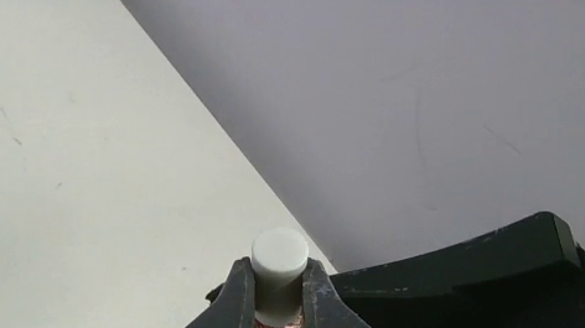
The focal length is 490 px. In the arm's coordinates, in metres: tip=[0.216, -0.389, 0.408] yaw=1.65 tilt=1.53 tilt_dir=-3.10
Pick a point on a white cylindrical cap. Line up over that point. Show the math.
White cylindrical cap: at (280, 250)
Spot straight below the gripper: (282, 270)
Offset right in the image: about -0.008 m
Offset up in the image: about -0.002 m
Image right, in the arm's axes = (cos(yaw), sin(yaw)) = (cos(1.65), sin(1.65)) = (-0.079, 0.997)
Image up, in the arm's axes = (-sin(yaw), cos(yaw)) = (-0.997, -0.079)
Move = offset right * image right + offset up * image up = -0.008 * (-0.079, 0.997) + (-0.002) * (-0.997, -0.079) = (0.003, -0.008) m
New position = tip + move = (0.216, -0.389) + (0.003, -0.008) = (0.219, -0.397) m
Length of the move = sqrt(0.003^2 + (-0.008)^2) = 0.009 m
Already lined up (within 0.02 m)? 0.009 < 0.02, so yes
